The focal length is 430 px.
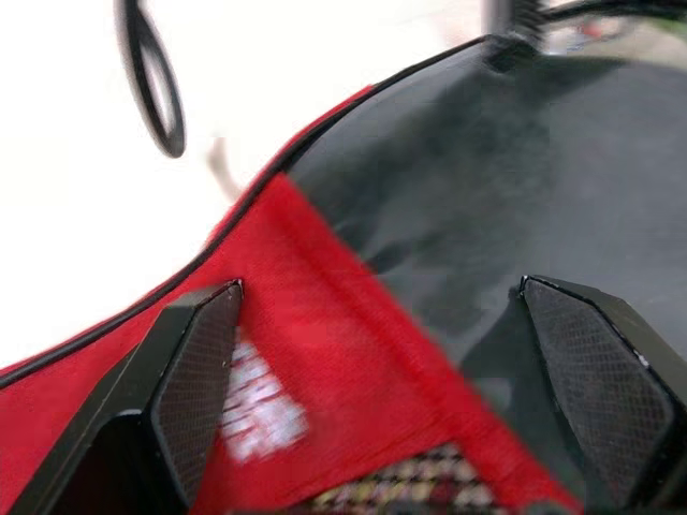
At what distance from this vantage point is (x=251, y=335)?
0.336 ft

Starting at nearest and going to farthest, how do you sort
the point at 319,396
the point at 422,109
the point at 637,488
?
the point at 637,488 < the point at 319,396 < the point at 422,109

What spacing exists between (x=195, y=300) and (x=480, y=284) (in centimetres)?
6.6

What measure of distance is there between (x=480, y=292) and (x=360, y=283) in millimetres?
29

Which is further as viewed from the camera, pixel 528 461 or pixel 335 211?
pixel 335 211

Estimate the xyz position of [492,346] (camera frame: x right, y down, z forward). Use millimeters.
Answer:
(35, 20, 97)

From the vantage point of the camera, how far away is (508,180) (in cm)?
11.7

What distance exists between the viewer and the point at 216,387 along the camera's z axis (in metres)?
0.081

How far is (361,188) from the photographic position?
11.8cm

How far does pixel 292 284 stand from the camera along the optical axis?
10.8 centimetres

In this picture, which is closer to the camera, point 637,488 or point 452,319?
point 637,488

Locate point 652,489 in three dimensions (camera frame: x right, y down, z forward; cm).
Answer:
(4.7, 3.5, 6.3)

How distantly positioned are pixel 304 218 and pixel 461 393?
2.33 inches

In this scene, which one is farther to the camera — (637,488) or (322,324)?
(322,324)

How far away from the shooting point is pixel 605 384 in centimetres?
7.1

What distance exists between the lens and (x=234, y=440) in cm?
9.0

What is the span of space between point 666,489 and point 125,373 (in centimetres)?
8.2

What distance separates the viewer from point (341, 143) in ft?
0.408

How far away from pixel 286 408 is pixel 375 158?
0.071 metres

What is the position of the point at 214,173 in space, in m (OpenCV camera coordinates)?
(-0.041, -0.028, 0.140)

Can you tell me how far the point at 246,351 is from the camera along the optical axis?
100 mm

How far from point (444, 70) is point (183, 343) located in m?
0.116

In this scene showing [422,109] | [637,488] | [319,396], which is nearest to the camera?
[637,488]
